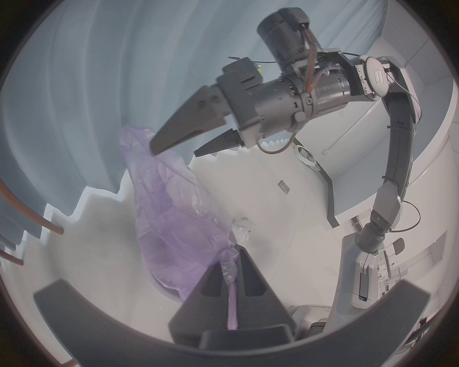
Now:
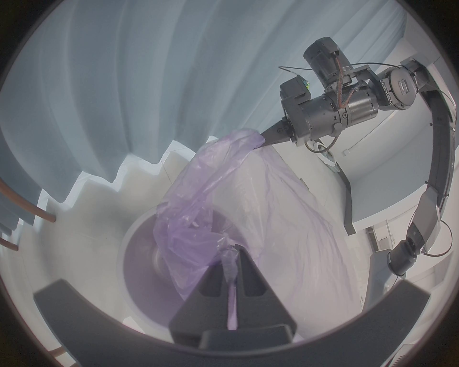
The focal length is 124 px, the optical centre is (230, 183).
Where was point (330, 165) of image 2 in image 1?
[311, 165]
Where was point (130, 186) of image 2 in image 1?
[132, 197]
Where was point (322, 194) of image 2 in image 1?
[303, 192]
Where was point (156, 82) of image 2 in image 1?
[156, 114]
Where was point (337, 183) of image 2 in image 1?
[319, 181]
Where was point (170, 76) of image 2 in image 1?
[165, 107]
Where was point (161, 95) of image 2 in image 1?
[159, 123]
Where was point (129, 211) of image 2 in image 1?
[134, 219]
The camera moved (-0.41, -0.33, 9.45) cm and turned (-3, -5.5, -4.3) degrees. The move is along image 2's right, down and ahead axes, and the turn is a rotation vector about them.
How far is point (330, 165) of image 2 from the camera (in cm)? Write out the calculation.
Match in image 1: (311, 165)
Lens distortion: too large to triangulate
Estimated depth: about 139.6 cm
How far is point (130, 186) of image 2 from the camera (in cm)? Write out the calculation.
Match in image 1: (132, 197)
Lens distortion: too large to triangulate
Estimated depth: about 37.4 cm
